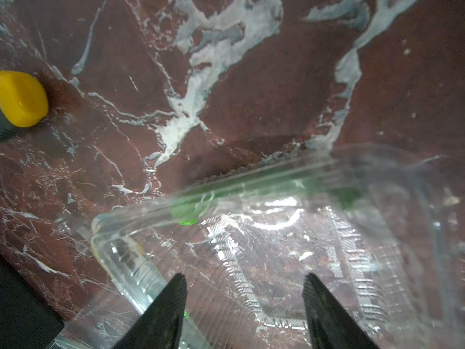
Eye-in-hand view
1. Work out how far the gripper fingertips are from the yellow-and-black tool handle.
17.2cm
